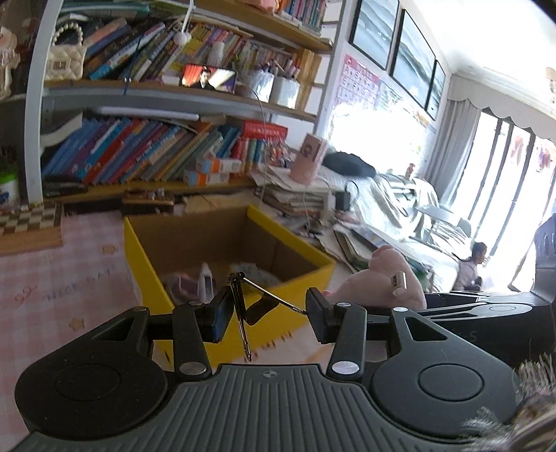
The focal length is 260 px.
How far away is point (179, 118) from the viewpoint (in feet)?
2.19

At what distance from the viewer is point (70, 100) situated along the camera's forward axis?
0.54 meters

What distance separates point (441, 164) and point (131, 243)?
3.97 metres

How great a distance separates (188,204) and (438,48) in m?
3.15

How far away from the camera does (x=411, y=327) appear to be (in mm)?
81

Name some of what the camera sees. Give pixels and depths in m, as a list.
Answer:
- black binder clip (259, 308): 0.135 m
- open yellow cardboard box (313, 278): 0.331 m
- pink plush toy (389, 278): 0.160 m
- pink checked worktop (70, 271): 0.355 m

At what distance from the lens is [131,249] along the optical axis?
1.055ft

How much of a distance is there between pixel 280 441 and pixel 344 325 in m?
0.05

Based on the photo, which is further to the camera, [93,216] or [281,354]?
[93,216]

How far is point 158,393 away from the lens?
1.89 inches

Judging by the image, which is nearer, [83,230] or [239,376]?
[239,376]

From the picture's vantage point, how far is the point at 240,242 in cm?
51.5

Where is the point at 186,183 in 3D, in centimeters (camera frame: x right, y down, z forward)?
(-25.3, -14.7, 76.1)

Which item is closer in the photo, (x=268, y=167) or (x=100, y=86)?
(x=100, y=86)

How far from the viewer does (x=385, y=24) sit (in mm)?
1262

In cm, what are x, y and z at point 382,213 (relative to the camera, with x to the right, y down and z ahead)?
(76.9, -12.5, 163.8)

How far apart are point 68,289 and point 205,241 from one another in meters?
0.26

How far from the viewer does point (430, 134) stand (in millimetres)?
2658
